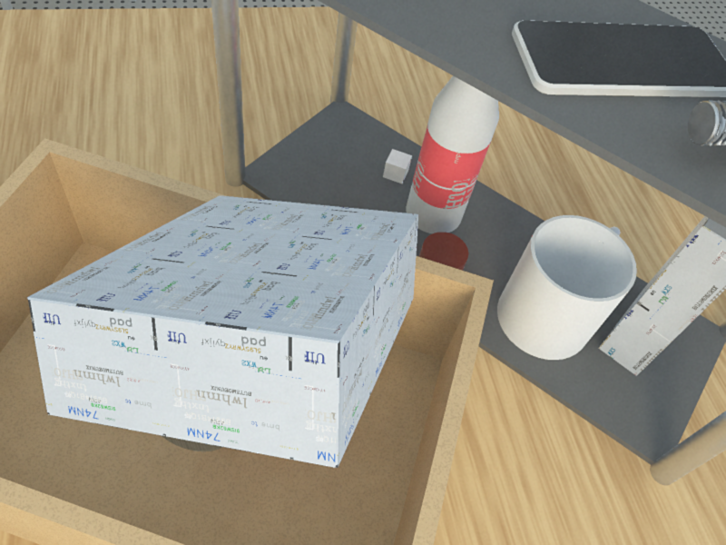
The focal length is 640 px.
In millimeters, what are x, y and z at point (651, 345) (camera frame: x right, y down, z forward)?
(250, 63, 559)

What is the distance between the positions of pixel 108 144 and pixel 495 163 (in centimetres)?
43.1

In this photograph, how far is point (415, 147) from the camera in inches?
28.99

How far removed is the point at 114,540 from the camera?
1.175 feet

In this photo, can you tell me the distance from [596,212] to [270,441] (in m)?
0.539

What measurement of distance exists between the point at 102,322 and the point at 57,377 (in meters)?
0.045

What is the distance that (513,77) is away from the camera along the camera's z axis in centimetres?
42.0

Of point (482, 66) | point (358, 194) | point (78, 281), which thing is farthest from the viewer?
point (358, 194)

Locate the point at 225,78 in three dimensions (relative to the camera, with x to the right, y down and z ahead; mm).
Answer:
(-121, -171, 567)

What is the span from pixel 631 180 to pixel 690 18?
2174 mm

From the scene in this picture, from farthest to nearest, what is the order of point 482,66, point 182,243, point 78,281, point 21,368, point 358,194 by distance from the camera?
point 358,194, point 21,368, point 482,66, point 182,243, point 78,281

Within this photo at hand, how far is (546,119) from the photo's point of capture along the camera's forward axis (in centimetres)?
40.1

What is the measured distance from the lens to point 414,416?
549mm

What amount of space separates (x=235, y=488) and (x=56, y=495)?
131 millimetres

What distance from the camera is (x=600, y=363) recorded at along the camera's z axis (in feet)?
1.957

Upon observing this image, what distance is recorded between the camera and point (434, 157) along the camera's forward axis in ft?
1.932

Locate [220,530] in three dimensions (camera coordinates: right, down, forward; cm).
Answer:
(-10.5, 19.1, 47.8)

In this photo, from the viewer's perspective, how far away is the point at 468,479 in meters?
0.526

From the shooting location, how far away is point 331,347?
0.275 metres

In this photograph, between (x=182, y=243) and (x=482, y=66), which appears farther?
(x=482, y=66)

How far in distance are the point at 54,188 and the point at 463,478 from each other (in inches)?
16.39

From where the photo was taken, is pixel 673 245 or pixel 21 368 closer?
pixel 21 368

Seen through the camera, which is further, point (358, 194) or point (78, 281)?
point (358, 194)
